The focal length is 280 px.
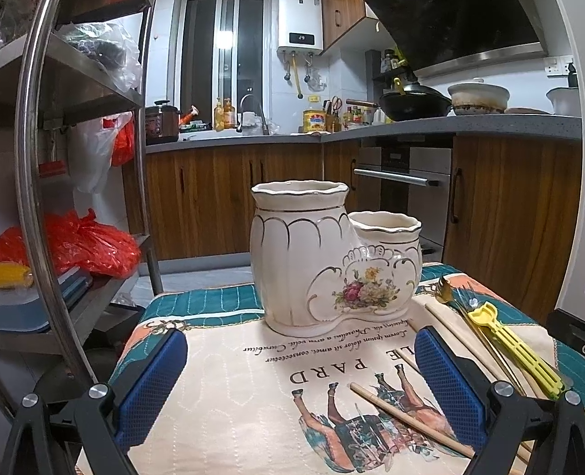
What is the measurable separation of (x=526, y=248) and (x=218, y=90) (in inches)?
90.29

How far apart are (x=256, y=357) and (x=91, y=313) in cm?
35.3

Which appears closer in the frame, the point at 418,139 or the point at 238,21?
the point at 418,139

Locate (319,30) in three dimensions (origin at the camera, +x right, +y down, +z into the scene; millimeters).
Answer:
(199, -1645, 1782)

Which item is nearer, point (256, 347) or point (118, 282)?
point (256, 347)

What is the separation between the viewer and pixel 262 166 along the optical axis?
1.613 metres

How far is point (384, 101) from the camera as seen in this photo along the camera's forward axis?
116.9 centimetres

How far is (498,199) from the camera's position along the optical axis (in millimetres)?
526

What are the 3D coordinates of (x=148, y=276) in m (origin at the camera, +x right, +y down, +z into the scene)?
(-0.908, 0.236, 1.598)

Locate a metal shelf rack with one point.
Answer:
(29,148)

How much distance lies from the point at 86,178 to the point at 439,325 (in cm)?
110.8

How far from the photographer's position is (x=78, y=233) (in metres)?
0.458

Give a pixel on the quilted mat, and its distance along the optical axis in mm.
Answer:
(246, 412), 161 mm

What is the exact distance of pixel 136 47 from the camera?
1.521ft

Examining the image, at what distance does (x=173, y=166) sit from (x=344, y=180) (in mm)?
957

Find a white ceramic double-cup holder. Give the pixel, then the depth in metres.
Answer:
[330,264], 0.223 metres

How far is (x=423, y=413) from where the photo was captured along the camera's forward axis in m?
0.148

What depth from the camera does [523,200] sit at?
0.451 meters

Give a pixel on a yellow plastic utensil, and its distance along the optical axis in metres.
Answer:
(518, 348), 0.176 metres

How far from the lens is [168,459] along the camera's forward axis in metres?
0.115

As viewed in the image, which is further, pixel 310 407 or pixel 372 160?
pixel 372 160
